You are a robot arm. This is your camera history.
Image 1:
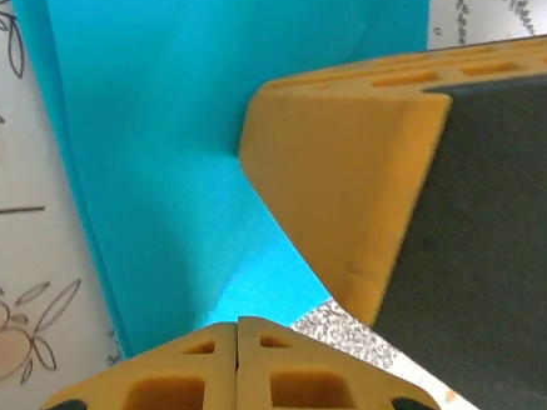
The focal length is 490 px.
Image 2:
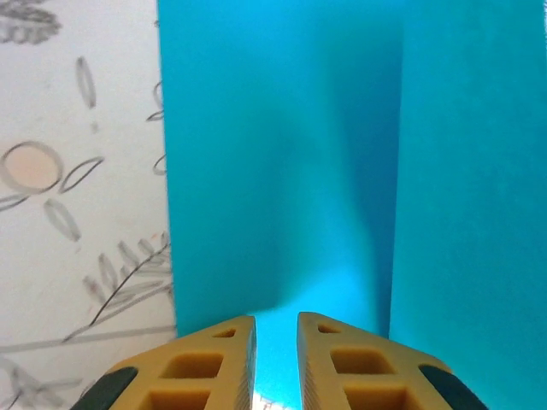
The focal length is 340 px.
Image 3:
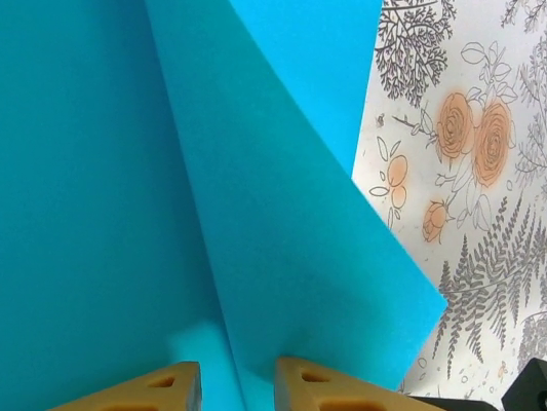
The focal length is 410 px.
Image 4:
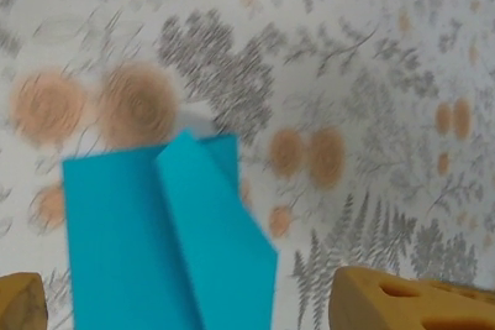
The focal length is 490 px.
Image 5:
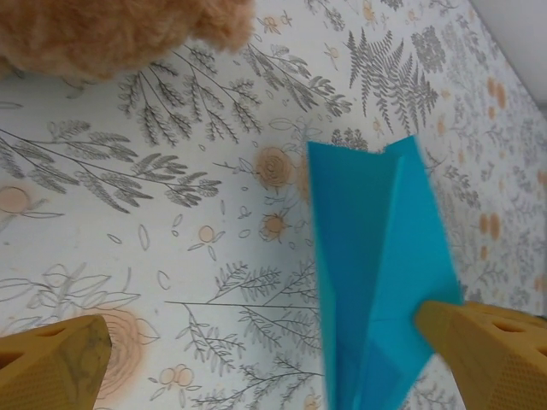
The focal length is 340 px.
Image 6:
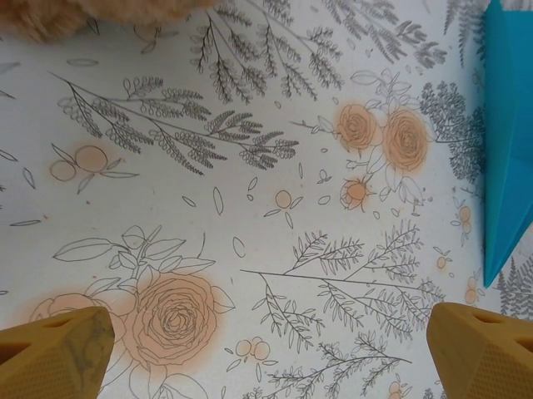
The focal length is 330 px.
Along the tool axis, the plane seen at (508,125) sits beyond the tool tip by 6.0 inches.
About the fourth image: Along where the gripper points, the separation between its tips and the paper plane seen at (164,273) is 4.0 inches.
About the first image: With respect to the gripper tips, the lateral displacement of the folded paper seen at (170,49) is 0.4 inches left.
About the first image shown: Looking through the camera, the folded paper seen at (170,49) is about 3.1 inches away.
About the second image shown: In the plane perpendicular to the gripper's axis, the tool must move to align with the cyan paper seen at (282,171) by 0.0 inches right and 1.7 inches up.
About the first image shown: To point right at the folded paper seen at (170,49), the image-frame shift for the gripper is up.
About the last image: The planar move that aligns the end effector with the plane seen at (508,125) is 6.4 inches right and 0.9 inches up.
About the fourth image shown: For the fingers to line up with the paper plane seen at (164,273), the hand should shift 0.3 inches left.
